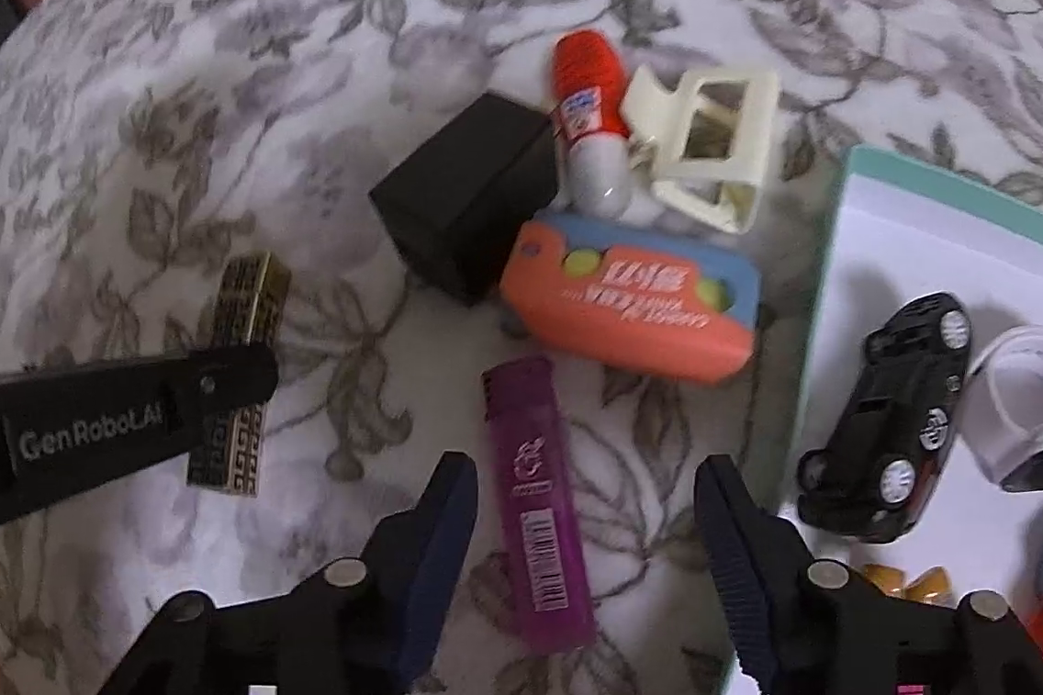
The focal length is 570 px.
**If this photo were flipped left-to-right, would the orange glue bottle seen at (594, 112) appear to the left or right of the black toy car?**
right

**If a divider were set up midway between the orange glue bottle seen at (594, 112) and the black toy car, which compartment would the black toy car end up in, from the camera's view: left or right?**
right

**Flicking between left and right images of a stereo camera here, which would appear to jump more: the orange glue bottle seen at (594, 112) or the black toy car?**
the black toy car

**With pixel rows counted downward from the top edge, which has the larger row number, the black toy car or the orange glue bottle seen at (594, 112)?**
the black toy car

